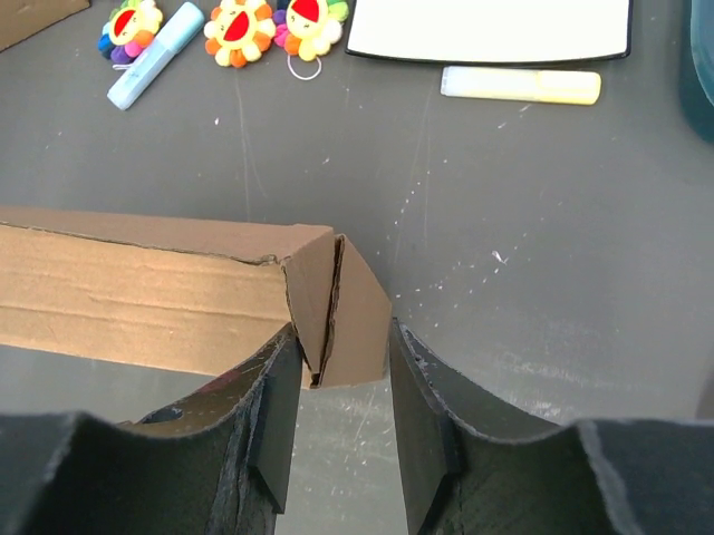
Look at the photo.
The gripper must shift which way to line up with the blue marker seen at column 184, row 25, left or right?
left
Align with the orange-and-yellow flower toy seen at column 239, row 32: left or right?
left
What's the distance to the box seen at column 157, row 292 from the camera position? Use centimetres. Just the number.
17.4
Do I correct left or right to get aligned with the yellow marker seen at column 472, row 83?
right
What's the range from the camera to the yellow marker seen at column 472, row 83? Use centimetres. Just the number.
34.3
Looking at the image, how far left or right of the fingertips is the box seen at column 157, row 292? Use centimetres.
left 7.6
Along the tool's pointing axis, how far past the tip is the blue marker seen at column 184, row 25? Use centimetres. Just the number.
34.9
